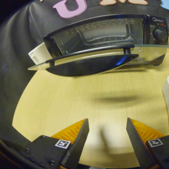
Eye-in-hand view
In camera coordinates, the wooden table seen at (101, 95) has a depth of 23.6 cm.
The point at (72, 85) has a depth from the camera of 31.4 cm.
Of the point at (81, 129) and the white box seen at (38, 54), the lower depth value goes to the point at (81, 129).
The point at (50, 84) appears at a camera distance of 38.1 cm.
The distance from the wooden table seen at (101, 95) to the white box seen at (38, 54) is 48.6 cm.
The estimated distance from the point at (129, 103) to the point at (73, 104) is 15.6 cm.
